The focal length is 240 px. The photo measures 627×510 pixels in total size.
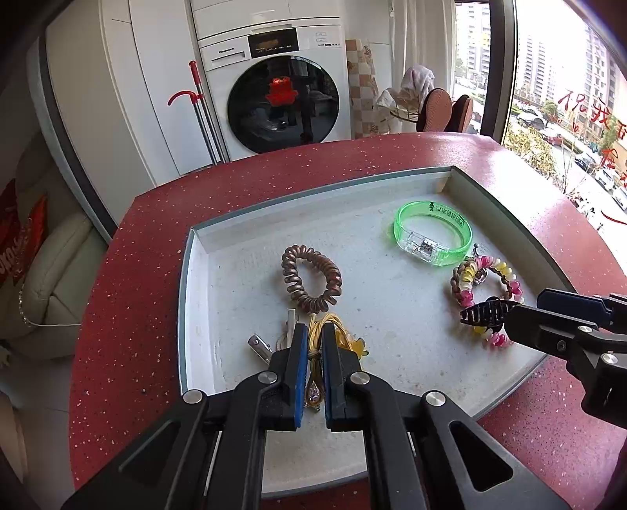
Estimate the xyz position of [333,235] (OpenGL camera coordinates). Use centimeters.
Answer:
(1.5, 2.9, -21.4)

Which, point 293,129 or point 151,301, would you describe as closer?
point 151,301

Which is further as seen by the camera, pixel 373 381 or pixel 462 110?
pixel 462 110

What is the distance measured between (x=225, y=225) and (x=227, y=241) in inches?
0.64

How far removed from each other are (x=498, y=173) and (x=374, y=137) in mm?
224

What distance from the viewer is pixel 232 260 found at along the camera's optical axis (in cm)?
21.1

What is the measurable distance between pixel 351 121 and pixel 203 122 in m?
0.73

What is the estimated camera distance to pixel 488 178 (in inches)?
10.85

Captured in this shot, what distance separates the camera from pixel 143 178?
660mm

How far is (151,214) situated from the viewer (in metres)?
0.30

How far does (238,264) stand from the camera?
0.677 feet

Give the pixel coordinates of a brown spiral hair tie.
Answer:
[311,284]

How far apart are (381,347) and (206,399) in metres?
0.11

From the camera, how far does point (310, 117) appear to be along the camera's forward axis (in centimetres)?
94.1

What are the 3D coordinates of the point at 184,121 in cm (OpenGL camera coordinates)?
(-57.3, 64.1, -79.6)

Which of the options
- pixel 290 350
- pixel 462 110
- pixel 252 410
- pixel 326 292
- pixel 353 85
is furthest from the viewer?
pixel 353 85

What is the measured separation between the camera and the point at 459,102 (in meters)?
0.61

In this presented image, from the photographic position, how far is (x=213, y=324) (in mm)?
171
